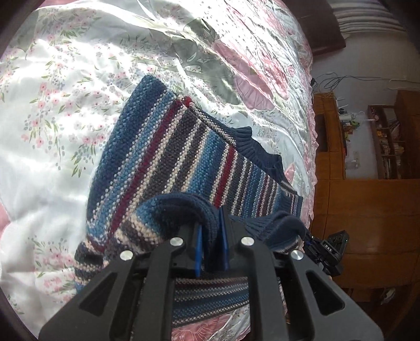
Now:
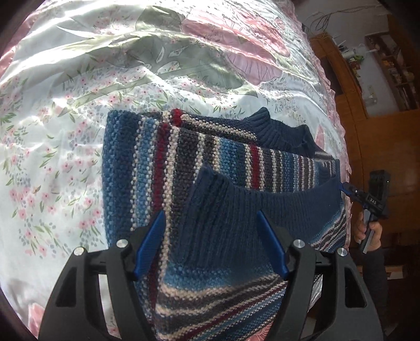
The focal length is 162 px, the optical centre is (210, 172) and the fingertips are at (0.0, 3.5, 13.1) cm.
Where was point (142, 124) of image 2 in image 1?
[165, 92]
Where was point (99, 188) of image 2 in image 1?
[112, 122]
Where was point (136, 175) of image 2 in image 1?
[147, 122]
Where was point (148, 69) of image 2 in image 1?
[179, 63]
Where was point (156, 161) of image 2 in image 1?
[164, 120]
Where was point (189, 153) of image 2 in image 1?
[187, 127]
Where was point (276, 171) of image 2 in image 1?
[243, 174]
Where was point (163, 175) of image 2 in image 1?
[164, 132]
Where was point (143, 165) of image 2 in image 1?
[154, 118]
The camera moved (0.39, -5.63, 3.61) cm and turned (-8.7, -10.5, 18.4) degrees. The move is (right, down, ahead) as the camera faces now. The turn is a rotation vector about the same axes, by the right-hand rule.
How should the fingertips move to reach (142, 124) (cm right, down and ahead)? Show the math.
Match in image 1: (165, 92)
Lens distortion: too large to triangulate
Depth: about 11.7 cm
Right of the camera: about -5.5 cm
Down from the camera: about -3.9 cm
Offset = (right, down, depth) - fingertips = (-5.5, -3.9, 11.7) - (0.0, 3.5, 13.1) = (-5.5, -7.4, -1.4) cm
Would the fingertips close on that exact spot? no
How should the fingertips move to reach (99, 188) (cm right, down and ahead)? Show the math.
Match in image 1: (112, 122)
Lens distortion: too large to triangulate
Depth: about 11.1 cm
Right of the camera: about -9.3 cm
Down from the camera: about 1.4 cm
Offset = (right, down, depth) - fingertips = (-9.3, 1.4, 11.1) - (0.0, 3.5, 13.1) = (-9.3, -2.1, -2.0) cm
Would the fingertips close on that exact spot? no
